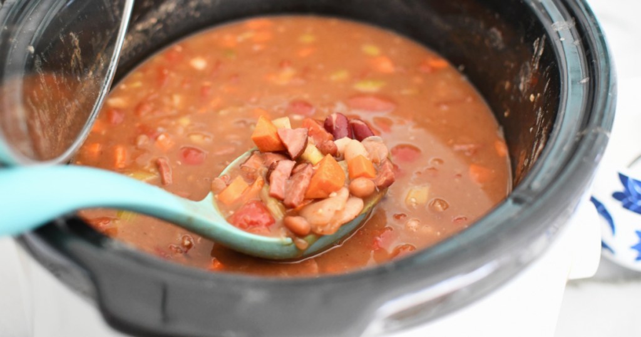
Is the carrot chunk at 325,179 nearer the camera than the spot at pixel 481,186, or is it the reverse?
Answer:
carrot chunk at 325,179
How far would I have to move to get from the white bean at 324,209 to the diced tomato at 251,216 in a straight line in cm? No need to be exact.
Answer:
3
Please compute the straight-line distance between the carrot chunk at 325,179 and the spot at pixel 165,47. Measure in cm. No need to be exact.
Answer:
21
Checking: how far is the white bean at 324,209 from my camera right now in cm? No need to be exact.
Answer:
45
